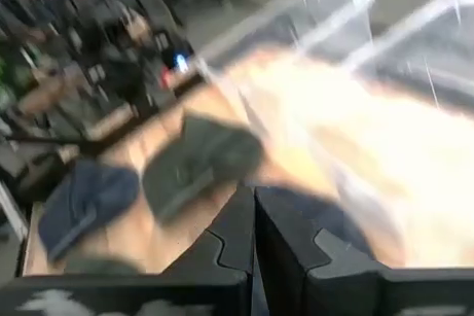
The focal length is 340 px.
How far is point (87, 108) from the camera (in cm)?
250.7
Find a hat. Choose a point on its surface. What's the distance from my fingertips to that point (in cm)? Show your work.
Where the fingertips would meet: pixel (259, 205), depth: about 10.9 cm
Hat: pixel (211, 158), depth: about 59.7 cm
Forward = object depth - fingertip depth = 59.7 - 10.9 = 48.8 cm
Right of the fingertips: about -3.8 cm
Down from the fingertips: about -0.1 cm
Total distance = sqrt(forward^2 + right^2 + down^2) = sqrt(48.8^2 + (-3.8)^2 + (-0.1)^2) = 48.9 cm
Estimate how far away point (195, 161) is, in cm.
59.3
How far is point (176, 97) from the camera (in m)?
0.844
